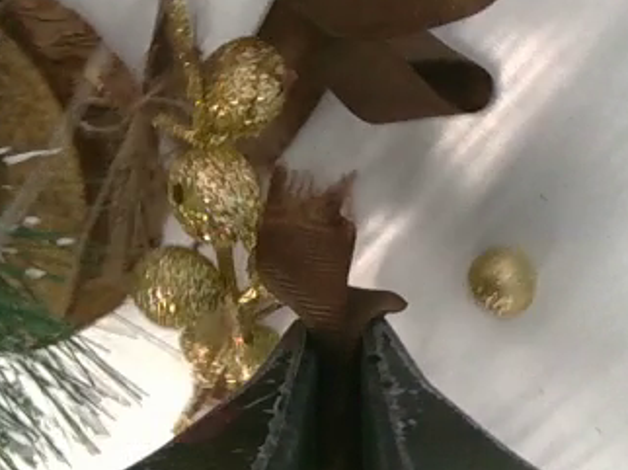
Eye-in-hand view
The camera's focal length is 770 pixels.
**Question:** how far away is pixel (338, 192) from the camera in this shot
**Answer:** The camera is 16.5 cm from pixel (338, 192).

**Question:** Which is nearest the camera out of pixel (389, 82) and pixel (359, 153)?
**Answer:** Pixel (389, 82) is closest.

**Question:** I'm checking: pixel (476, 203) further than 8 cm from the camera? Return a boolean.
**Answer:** True

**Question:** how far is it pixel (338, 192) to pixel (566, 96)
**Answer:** Roughly 5.1 cm in a straight line.

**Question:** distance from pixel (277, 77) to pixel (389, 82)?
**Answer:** 2.1 cm or so.

